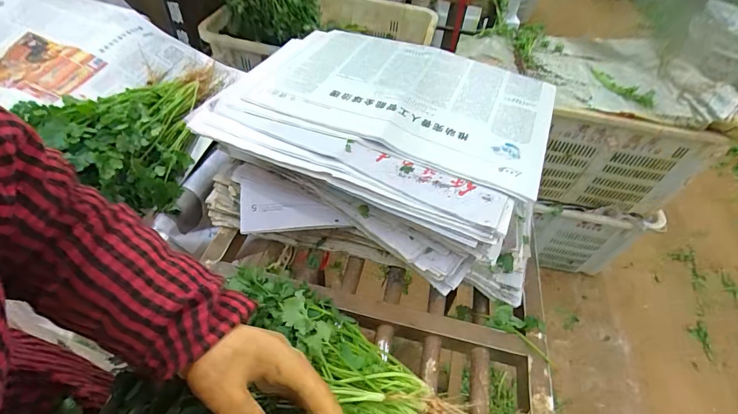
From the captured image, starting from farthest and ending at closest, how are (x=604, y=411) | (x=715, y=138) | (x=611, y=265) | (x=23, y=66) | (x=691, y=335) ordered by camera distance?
1. (x=611, y=265)
2. (x=691, y=335)
3. (x=604, y=411)
4. (x=715, y=138)
5. (x=23, y=66)

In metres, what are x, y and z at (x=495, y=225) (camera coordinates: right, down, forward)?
(0.134, 0.020, 0.398)

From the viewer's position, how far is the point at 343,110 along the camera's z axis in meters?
0.49

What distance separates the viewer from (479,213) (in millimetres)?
412

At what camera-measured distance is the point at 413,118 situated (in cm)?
49.7

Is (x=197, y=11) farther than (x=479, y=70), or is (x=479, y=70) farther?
(x=197, y=11)

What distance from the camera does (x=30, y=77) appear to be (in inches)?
22.53

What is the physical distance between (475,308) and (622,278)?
4.754 ft

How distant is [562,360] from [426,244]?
3.738 ft

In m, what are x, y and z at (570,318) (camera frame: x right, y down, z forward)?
(0.754, 0.419, 1.409)

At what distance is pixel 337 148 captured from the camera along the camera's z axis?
445 mm

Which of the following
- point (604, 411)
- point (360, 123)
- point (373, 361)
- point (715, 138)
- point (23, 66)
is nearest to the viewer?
point (373, 361)

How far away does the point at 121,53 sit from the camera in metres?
0.65

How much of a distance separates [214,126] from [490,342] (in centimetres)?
42.9

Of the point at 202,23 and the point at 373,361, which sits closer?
the point at 373,361

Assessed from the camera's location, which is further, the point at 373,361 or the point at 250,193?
the point at 250,193

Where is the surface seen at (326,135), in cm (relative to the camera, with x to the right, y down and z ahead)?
(-5.2, -8.7, 46.0)

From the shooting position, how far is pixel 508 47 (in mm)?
1266

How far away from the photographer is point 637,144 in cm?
105.0

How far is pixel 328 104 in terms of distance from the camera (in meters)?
0.50

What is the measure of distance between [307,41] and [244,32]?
0.53 metres

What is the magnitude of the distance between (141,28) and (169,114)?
233mm

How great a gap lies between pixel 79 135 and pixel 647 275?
1975 mm
